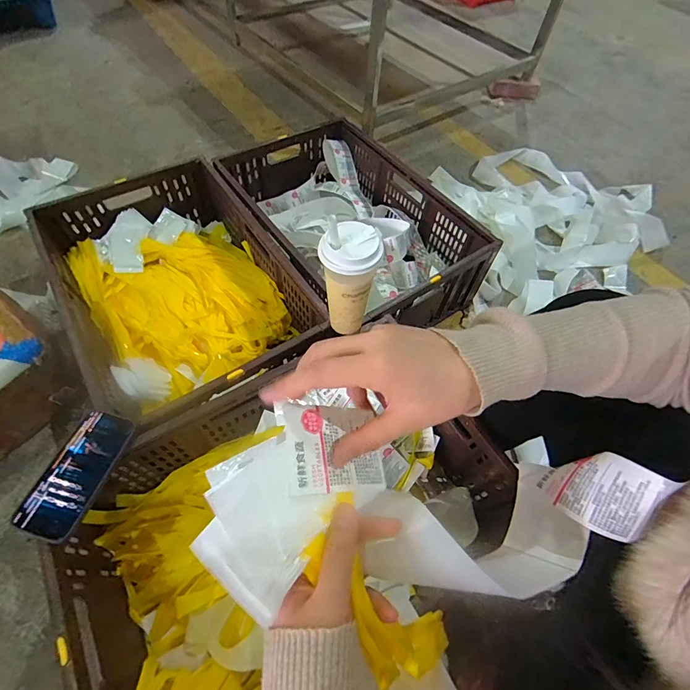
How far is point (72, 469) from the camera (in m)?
0.496
